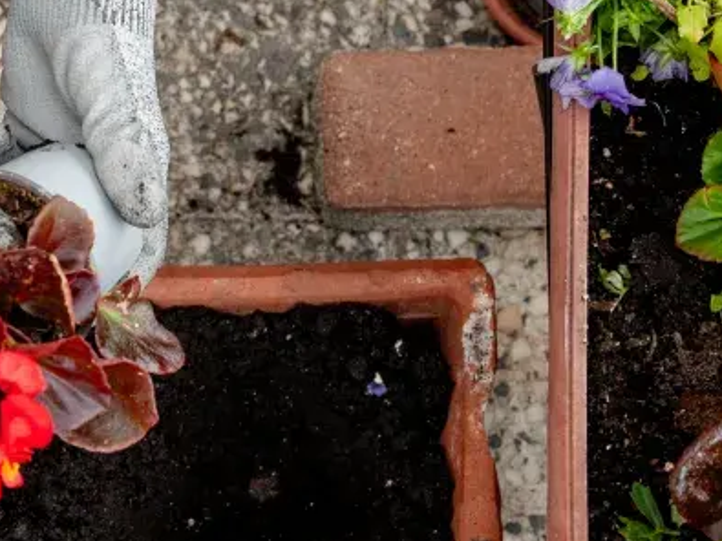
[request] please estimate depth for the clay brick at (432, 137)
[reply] The depth of the clay brick at (432, 137) is 1.062 m.
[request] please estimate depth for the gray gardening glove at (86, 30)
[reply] The depth of the gray gardening glove at (86, 30) is 0.876 m.
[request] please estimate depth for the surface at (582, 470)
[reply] The depth of the surface at (582, 470) is 0.869 m.
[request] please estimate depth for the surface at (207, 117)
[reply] The depth of the surface at (207, 117) is 1.118 m.
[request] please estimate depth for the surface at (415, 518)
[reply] The depth of the surface at (415, 518) is 0.960 m.
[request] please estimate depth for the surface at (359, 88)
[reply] The depth of the surface at (359, 88) is 1.065 m.
